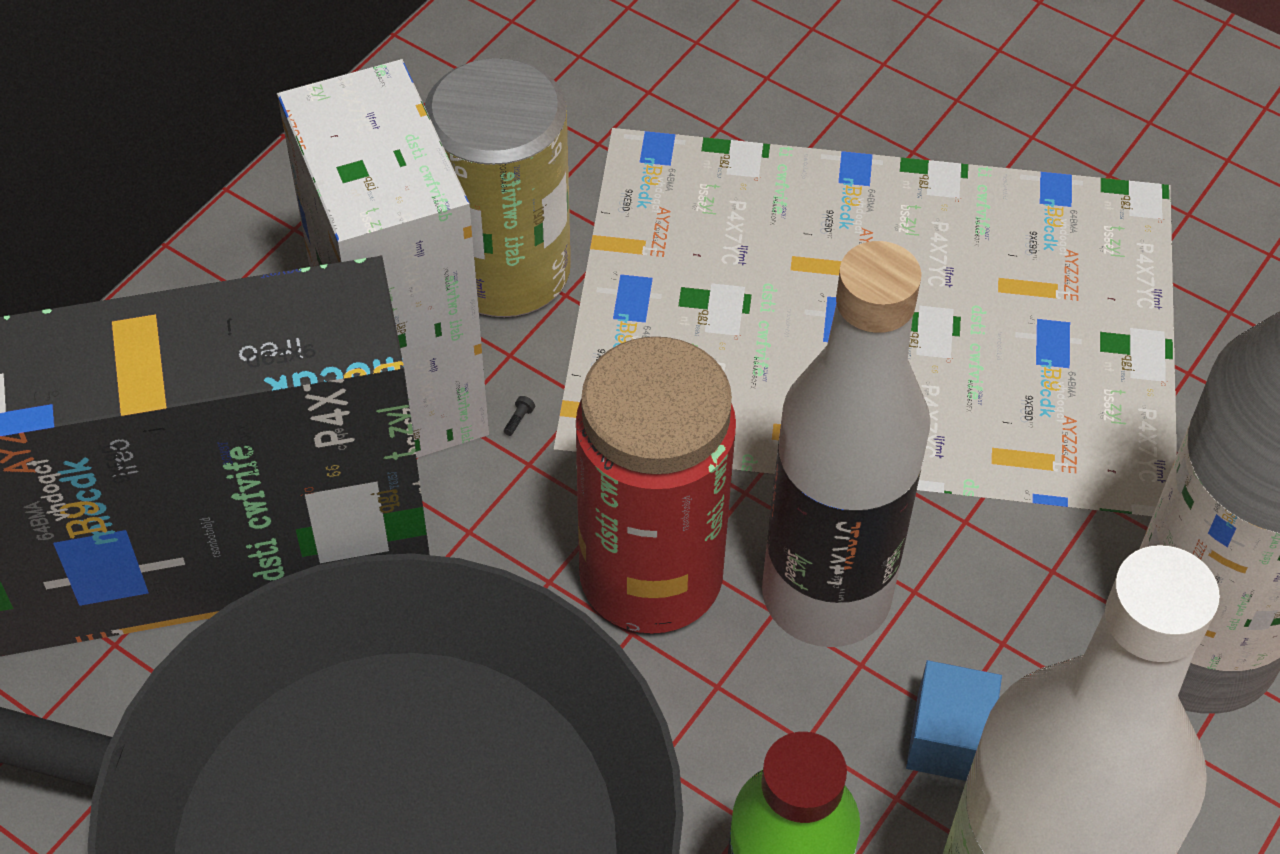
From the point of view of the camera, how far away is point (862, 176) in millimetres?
1103

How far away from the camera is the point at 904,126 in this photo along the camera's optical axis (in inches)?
44.25

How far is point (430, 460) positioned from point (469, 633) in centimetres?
10.7

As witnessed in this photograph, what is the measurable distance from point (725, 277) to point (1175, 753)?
0.451 m

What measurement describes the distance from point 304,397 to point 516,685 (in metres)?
0.178

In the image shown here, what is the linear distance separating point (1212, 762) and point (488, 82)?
447 mm

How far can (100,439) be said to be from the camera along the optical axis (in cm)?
82.1

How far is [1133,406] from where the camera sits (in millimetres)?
1020

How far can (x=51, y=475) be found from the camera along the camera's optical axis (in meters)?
0.833

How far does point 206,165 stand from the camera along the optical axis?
1356 millimetres

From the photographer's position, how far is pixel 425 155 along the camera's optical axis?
0.880m

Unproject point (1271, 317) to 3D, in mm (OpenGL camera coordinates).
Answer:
(236, 41, -781)

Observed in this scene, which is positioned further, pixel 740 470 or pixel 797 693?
pixel 740 470

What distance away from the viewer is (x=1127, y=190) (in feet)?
3.607

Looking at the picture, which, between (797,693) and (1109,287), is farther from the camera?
(1109,287)

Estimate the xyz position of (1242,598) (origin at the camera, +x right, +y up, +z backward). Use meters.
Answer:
(0.243, -0.069, -0.844)

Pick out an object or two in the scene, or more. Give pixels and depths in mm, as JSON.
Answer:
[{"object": "block", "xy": [950, 718], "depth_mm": 888}, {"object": "bottle", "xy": [849, 459], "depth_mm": 824}]

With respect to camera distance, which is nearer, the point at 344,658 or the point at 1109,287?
the point at 344,658
